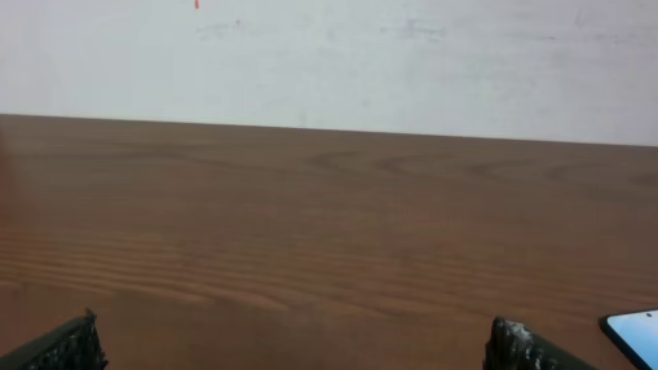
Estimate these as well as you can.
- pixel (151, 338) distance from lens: 285 millimetres
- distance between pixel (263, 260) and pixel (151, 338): 111 millimetres
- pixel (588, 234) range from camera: 423 millimetres
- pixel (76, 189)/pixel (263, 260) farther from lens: Pixel (76, 189)
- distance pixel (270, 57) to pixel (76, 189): 298 millimetres
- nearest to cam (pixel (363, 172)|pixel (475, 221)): Pixel (475, 221)
